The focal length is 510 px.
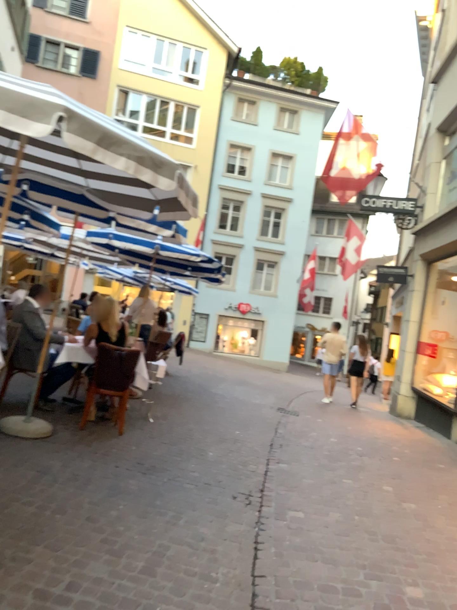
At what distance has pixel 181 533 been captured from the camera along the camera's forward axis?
310 cm

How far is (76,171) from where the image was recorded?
11.8 feet

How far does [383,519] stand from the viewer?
382 cm

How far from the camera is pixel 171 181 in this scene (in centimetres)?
236

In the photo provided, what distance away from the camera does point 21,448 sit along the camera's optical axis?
410 centimetres

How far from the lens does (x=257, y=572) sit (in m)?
2.82

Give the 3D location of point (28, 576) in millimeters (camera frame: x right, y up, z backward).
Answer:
(-921, -1286, -2357)

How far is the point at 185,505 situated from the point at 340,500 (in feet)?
4.42

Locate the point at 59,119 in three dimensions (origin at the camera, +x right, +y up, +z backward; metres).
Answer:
(-0.64, 0.68, -1.94)

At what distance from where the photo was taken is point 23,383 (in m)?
4.67

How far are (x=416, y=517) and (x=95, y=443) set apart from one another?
2.74 meters

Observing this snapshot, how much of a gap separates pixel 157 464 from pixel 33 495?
4.03 ft

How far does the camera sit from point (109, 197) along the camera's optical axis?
3.69m

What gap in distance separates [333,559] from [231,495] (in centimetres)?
103

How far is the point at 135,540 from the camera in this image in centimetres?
290

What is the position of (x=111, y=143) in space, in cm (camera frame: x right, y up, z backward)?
(-48, 64, -211)
